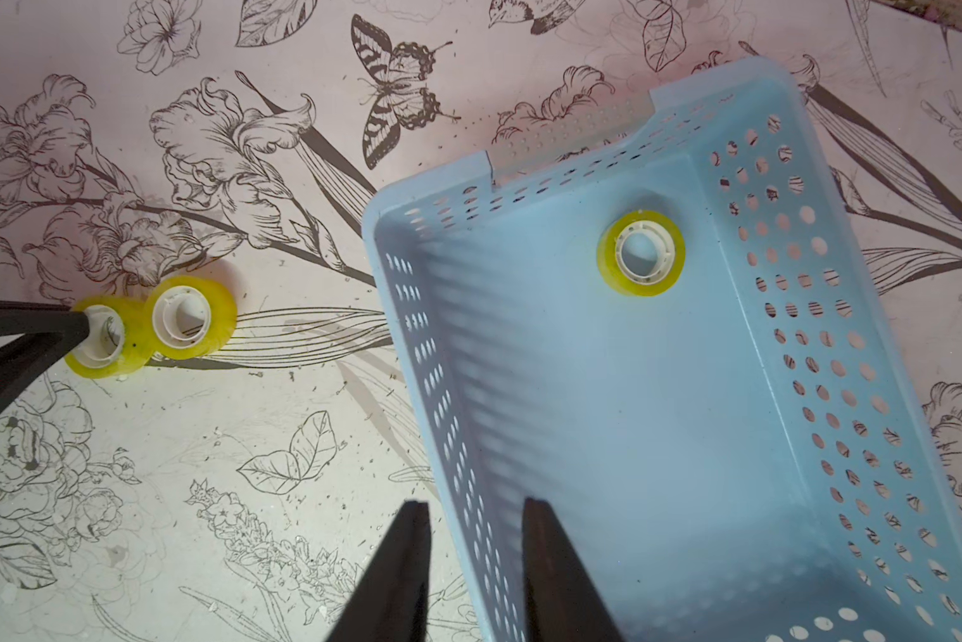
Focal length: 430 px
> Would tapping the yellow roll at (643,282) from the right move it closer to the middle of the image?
yes
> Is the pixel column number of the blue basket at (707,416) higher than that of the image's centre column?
yes
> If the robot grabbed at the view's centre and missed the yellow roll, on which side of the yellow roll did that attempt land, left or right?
left
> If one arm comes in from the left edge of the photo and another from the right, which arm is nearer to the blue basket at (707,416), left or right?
right
